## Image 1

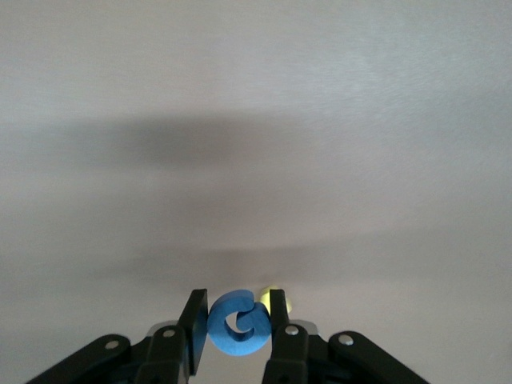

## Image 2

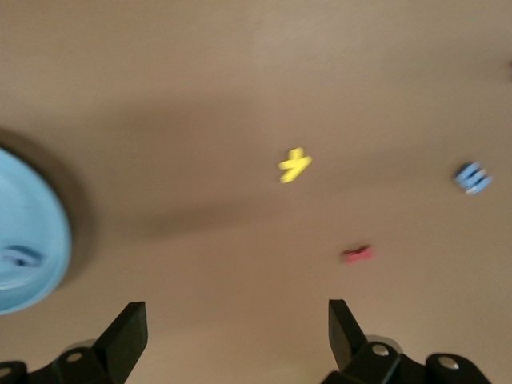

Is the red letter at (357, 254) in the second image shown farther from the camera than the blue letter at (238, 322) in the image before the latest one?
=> Yes
